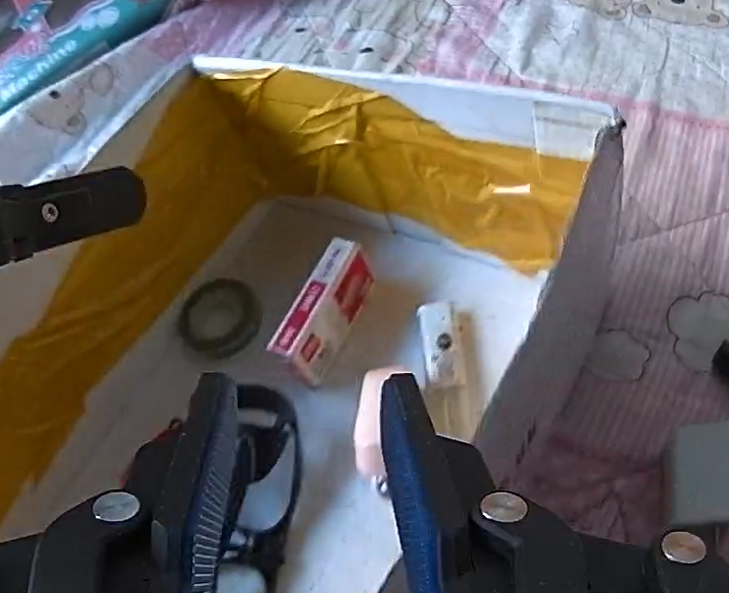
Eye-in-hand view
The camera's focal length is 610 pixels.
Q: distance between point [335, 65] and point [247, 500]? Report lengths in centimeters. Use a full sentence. The 3D distance between point [335, 65] and point [247, 500] comes to 34.8 centimeters.
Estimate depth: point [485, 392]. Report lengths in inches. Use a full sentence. The estimated depth of point [485, 392] from the camera is 11.1 inches.
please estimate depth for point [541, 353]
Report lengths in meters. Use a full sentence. Along the camera's viewing axis, point [541, 353] is 0.172 meters out.
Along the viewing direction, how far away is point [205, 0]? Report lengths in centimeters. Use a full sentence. Relative to the camera, point [205, 0] sits at a depth of 54.1 centimeters.
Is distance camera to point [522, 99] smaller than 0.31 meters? Yes
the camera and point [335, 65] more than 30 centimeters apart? Yes
